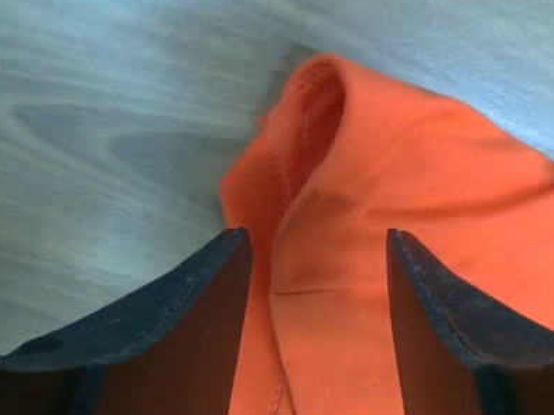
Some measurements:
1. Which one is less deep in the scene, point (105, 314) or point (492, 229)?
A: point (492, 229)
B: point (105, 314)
B
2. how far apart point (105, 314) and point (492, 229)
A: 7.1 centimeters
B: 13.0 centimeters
B
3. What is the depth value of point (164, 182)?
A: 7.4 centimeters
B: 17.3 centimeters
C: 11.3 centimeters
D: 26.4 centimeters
B
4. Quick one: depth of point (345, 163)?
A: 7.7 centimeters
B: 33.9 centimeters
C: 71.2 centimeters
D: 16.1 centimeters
D
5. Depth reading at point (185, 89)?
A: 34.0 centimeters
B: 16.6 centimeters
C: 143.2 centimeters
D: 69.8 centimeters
B
